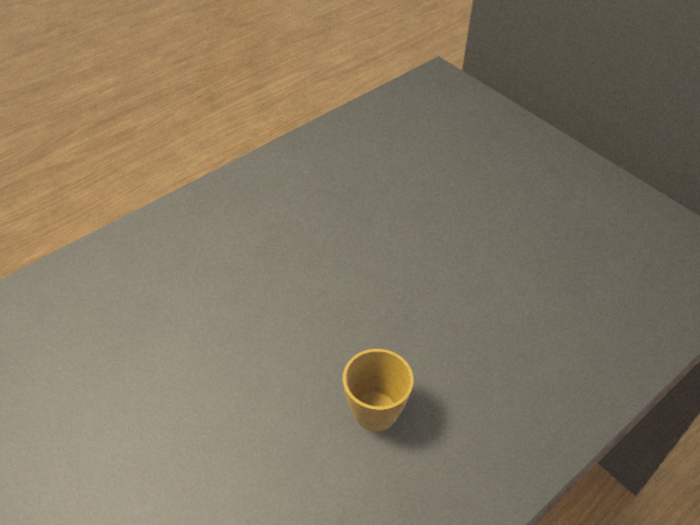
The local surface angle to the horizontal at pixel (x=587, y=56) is 90°.
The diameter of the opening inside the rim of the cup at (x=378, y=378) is 2.1 inches.
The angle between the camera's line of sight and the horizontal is 49°.
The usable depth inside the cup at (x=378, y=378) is 2.0 inches.
